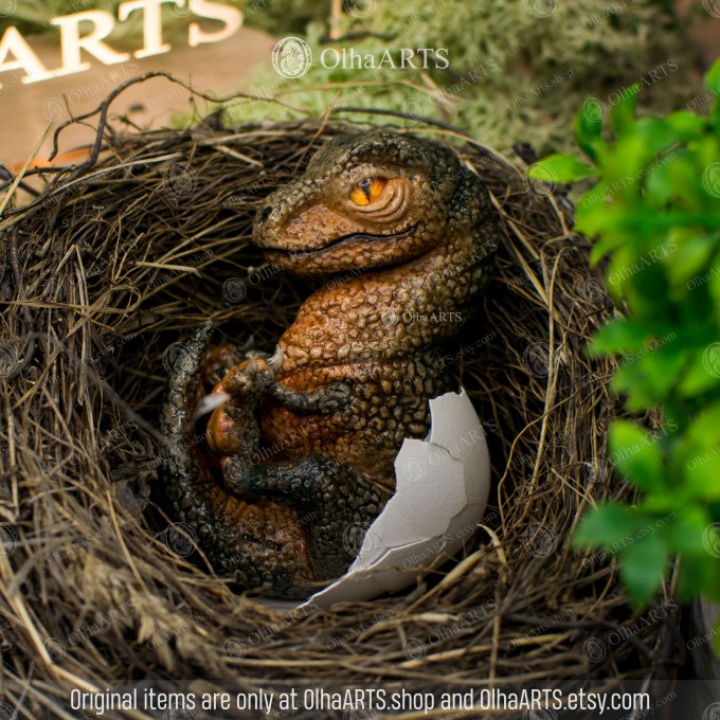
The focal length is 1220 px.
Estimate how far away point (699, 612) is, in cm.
28.7
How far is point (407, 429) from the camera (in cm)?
31.1
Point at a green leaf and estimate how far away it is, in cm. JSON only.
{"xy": [608, 525], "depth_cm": 22.2}
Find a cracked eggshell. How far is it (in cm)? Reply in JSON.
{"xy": [421, 507], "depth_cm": 29.7}
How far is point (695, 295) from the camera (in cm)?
23.4
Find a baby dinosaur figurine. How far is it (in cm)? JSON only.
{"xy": [330, 360], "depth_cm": 31.1}
